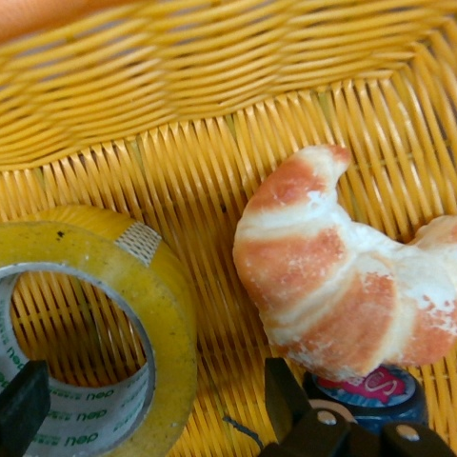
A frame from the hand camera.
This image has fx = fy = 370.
If you had to nudge the croissant @ [349, 300] into the gripper's reach, which direction, left or right, in the camera frame would you nudge it?
=> Left
If the gripper closed right now aiming at the croissant @ [349, 300], on which side of the croissant @ [349, 300], from the camera's view, would the gripper close, right or left?
=> Left
